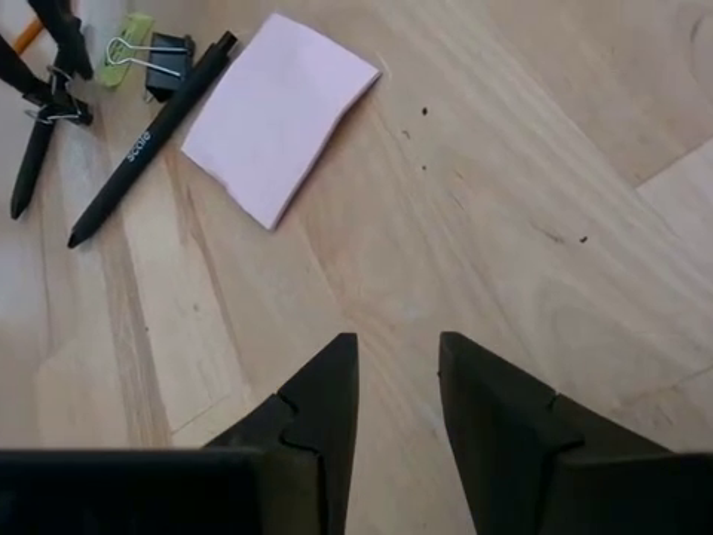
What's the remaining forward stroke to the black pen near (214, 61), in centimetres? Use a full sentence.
The along-axis distance from the fingertips to the black pen near (214, 61) works out to 15.7 cm.
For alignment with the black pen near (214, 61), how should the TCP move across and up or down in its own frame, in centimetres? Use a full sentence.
To line the gripper up with the black pen near (214, 61) in its own frame, it should move 7.6 cm to the left and 6.9 cm up.
